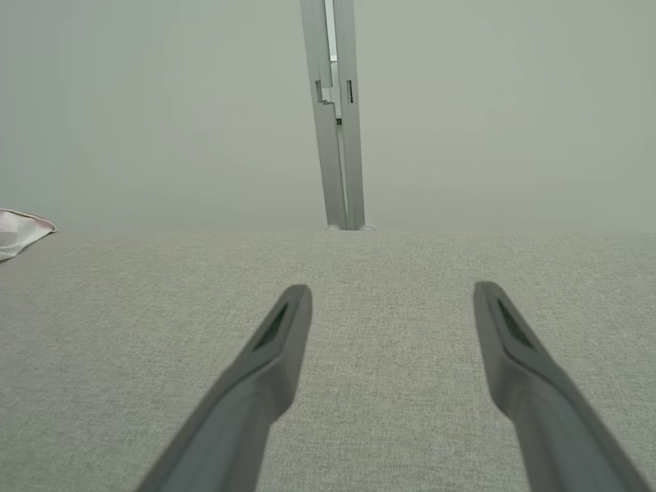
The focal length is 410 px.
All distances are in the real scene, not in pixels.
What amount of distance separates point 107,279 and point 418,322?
0.302 m

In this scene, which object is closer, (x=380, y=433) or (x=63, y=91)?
(x=380, y=433)

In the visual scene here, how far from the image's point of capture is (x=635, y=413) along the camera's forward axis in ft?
0.702

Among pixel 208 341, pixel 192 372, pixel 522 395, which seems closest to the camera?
pixel 522 395

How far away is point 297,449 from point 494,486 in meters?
0.105

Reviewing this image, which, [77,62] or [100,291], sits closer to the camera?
[100,291]

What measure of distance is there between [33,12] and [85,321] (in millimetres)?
694

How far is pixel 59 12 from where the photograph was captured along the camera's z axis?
749 millimetres

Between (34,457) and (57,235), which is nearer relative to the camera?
(34,457)

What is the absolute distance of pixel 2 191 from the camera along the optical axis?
37.82 inches

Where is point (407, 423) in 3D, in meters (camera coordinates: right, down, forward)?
(0.046, 0.103, 0.228)

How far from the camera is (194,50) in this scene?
72.6 cm

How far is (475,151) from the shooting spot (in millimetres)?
686

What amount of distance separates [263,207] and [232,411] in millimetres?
771

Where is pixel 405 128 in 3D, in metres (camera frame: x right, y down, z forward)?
(0.135, -0.202, 0.699)

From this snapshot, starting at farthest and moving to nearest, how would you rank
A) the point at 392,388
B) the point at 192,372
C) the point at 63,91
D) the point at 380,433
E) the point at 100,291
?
the point at 63,91 > the point at 100,291 > the point at 192,372 > the point at 392,388 > the point at 380,433

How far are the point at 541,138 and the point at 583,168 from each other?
9.4 cm

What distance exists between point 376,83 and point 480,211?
291 mm

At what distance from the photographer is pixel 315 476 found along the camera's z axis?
20.8cm

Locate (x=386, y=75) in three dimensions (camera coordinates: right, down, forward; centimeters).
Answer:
(9.7, -28.0, 67.0)

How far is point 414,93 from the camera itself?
2.199 feet

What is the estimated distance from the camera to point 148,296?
0.375 metres

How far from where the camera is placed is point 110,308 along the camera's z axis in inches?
14.37
